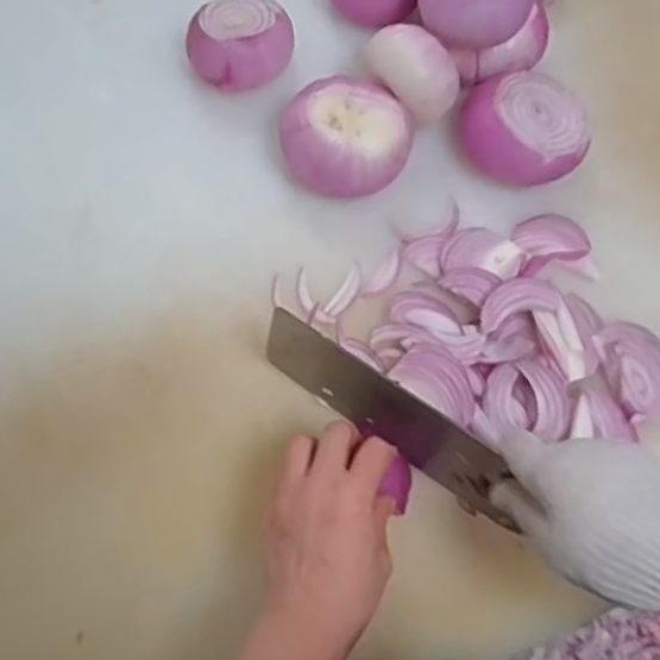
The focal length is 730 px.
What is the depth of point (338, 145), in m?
0.55
